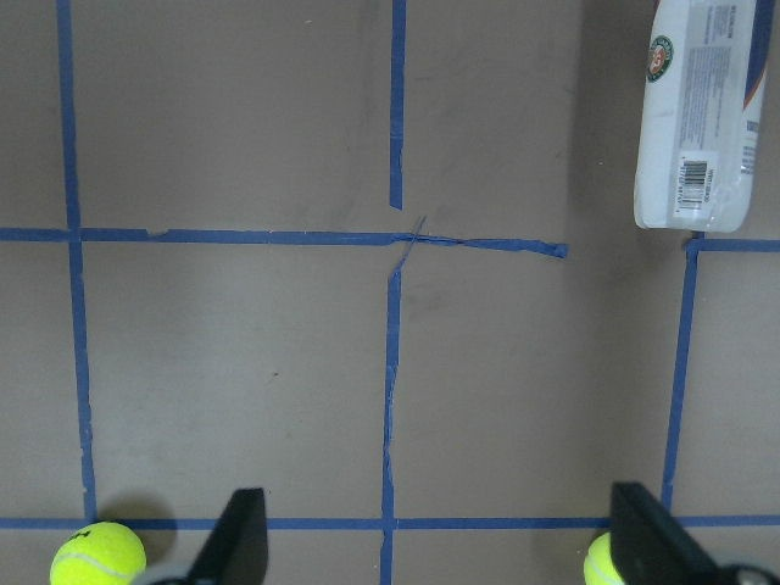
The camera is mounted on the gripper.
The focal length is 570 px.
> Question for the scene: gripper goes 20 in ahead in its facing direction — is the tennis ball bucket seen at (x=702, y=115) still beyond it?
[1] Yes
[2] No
[2] No
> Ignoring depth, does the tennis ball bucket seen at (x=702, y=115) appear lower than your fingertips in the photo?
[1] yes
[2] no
[2] no
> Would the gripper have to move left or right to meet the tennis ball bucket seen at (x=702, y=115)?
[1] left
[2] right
[2] right
